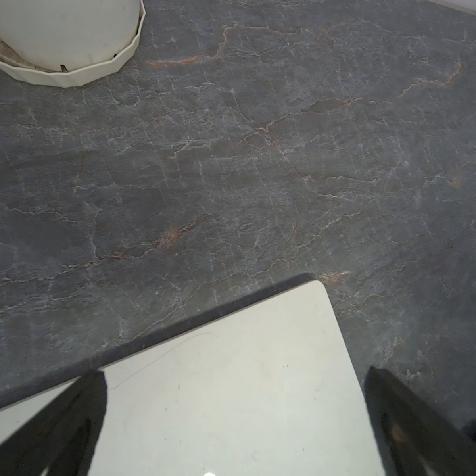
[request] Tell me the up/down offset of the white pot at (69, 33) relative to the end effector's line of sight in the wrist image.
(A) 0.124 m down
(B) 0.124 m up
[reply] (B)
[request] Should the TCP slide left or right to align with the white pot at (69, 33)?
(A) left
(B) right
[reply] (A)
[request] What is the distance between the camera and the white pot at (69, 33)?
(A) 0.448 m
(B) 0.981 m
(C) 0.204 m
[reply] (C)
